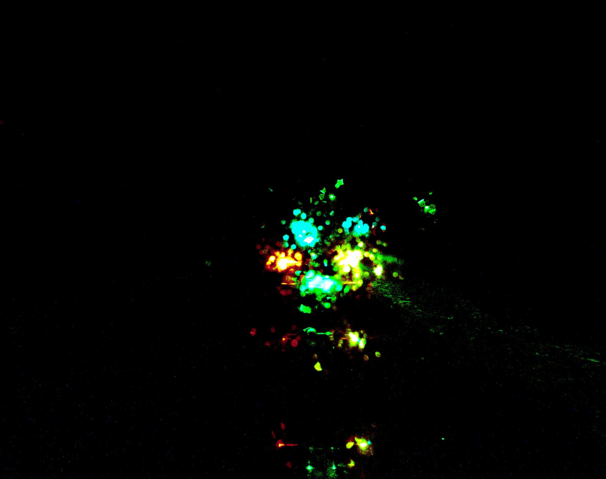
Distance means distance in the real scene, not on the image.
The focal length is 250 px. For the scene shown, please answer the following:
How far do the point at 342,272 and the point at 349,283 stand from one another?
25cm

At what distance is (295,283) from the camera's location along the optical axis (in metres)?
4.96

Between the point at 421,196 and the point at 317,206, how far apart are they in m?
32.3

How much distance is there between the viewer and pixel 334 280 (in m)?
4.90

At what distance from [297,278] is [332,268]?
0.72m

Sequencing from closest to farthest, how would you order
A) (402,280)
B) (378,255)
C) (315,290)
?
1. (315,290)
2. (402,280)
3. (378,255)

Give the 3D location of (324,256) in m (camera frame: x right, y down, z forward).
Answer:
(0.43, 0.34, 4.93)

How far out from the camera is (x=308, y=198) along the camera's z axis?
5001cm

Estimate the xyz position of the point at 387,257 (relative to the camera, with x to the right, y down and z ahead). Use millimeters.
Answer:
(4090, 838, 12023)

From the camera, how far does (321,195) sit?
49504 millimetres

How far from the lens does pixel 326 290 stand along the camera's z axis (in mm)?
4876

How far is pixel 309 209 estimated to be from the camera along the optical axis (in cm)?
4998

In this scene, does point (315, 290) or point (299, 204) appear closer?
point (315, 290)

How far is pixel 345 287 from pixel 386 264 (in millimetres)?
7753

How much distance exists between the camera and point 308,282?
4884 millimetres

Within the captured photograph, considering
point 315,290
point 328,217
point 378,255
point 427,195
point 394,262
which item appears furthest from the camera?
point 328,217

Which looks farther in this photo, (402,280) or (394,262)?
(394,262)

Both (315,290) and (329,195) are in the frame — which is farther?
(329,195)

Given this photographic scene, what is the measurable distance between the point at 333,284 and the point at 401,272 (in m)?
5.28

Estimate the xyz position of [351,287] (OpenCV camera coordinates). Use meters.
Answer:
(0.96, 0.94, 4.92)

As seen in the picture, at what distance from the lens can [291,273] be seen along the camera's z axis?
16.5 feet

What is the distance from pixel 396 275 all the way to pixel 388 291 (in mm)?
2489

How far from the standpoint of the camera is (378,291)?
658cm
